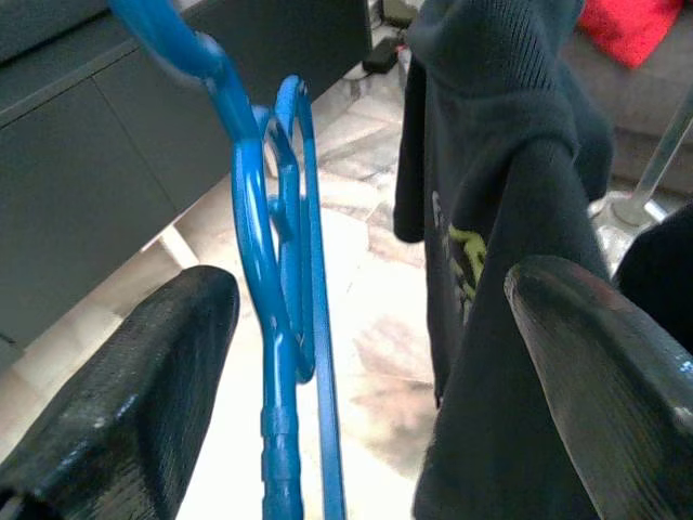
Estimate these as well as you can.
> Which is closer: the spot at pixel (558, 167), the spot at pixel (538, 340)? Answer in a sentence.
The spot at pixel (538, 340) is closer to the camera.
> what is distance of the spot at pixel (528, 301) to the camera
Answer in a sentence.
It's roughly 91 millimeters from the lens.
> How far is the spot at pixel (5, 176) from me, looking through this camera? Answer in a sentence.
The depth is 624 millimeters.
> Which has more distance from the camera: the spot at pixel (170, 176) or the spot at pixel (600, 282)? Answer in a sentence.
The spot at pixel (170, 176) is further away.
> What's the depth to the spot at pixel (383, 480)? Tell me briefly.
Roughly 723 millimeters from the viewpoint.
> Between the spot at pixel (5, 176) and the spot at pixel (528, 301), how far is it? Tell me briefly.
Just about 763 millimeters.
